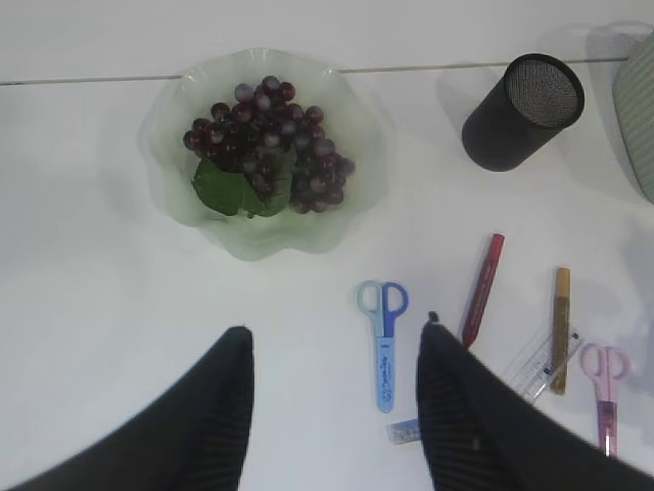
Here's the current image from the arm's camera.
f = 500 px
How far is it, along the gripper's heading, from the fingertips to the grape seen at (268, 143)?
Along the gripper's pointing direction, the grape seen at (268, 143) lies ahead of the fingertips by 15 in.
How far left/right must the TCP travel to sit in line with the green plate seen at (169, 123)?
In the left-right direction, the green plate seen at (169, 123) is displaced from the claw by 6 in left.
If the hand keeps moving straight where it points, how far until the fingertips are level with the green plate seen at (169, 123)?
Depth-wise, along the approach, the green plate seen at (169, 123) lies in front of the fingers by 15 in.
